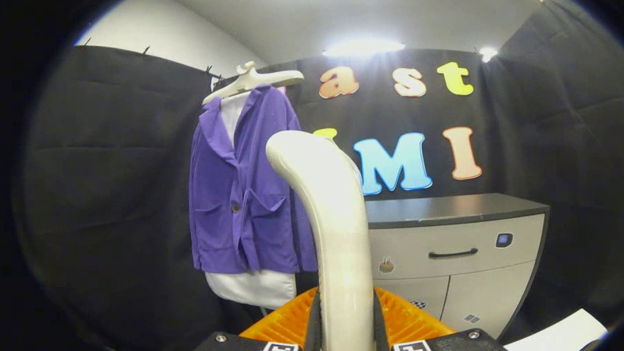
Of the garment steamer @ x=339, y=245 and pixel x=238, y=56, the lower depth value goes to the garment steamer @ x=339, y=245.
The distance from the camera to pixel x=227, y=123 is 63.9 cm.
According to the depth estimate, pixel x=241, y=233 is 50.3 cm from the camera.
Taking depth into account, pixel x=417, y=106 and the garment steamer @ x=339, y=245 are 110.1 cm apart.
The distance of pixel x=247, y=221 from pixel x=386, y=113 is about 88.3 cm.
